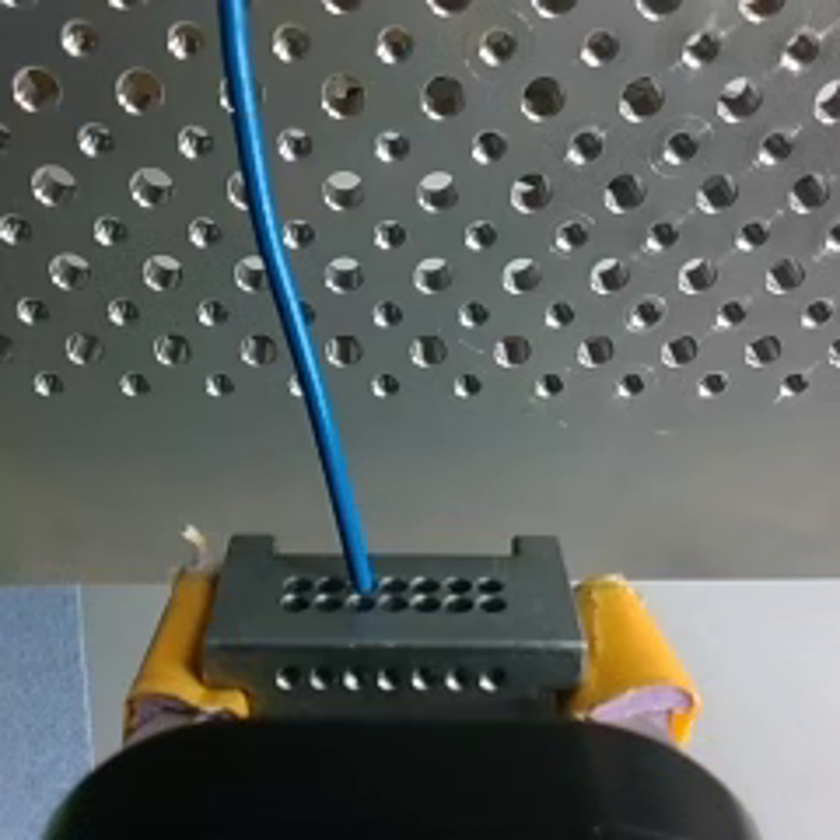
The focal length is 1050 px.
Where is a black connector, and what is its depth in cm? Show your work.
Pixel: (390, 614)
Endpoints: (208, 626), (579, 626)
Apparent span = 579 - 208 = 371 px
Real span: about 4.1 cm
Depth = focal length * real span / apparent span = 1050 * 4.1 / 371 = 11.6 cm
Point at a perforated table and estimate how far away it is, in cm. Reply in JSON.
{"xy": [729, 264], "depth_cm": 23.9}
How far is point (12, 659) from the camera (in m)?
0.448
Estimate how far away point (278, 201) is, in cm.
22.4
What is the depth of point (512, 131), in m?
0.217
